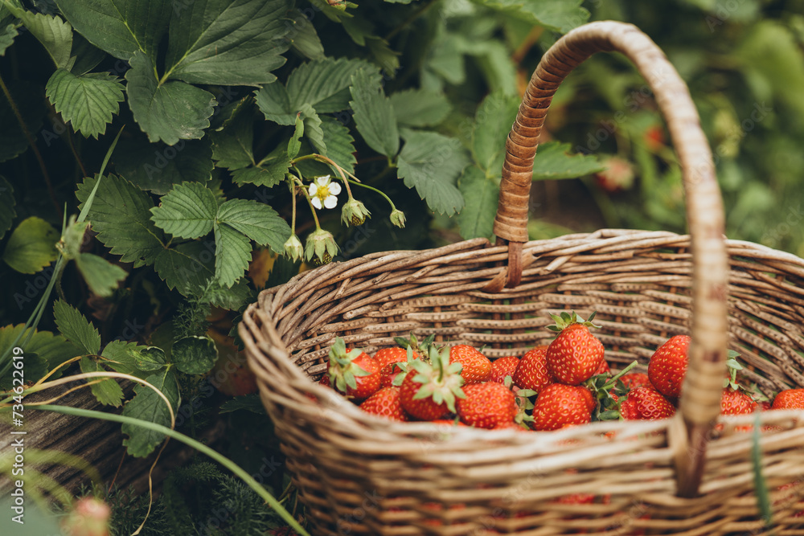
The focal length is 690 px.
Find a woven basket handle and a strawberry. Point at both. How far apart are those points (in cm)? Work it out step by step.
Woven basket handle: at (697, 210), depth ≈ 28.9 cm
Strawberry: at (573, 349), depth ≈ 39.0 cm
Offset in the image plane ≈ 7.5 cm
Depth offset = 39.0 − 28.9 = 10.1 cm
Straight-line distance = √(offset in the image plane² + depth offset²) = √(7.5² + 10.1²) = 12.6 cm
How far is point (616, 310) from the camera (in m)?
0.475
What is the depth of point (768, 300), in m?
0.452
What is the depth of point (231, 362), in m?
0.455
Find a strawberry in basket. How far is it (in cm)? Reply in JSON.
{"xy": [352, 371], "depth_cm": 37.1}
